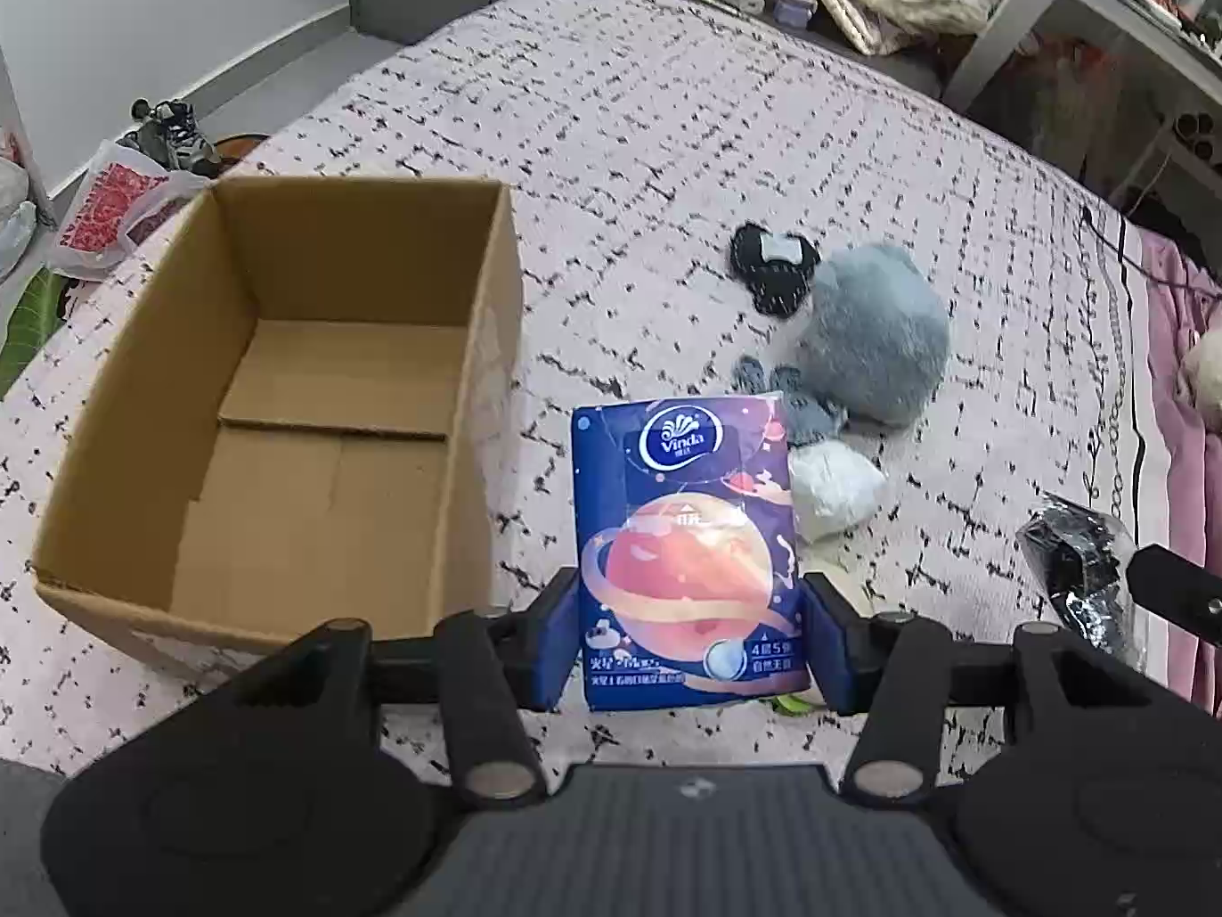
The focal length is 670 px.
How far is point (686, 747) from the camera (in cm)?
23.9
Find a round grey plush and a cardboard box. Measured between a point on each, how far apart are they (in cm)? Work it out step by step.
Round grey plush: at (872, 346), depth ≈ 29.9 cm
Cardboard box: at (289, 446), depth ≈ 27.1 cm
Offset in the image plane ≈ 27.7 cm
Depth offset = 29.9 - 27.1 = 2.8 cm
Straight-line distance = √(offset in the image plane² + depth offset²) = √(27.7² + 2.8²) = 27.8 cm
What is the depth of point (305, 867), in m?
0.04
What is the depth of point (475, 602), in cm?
21.1
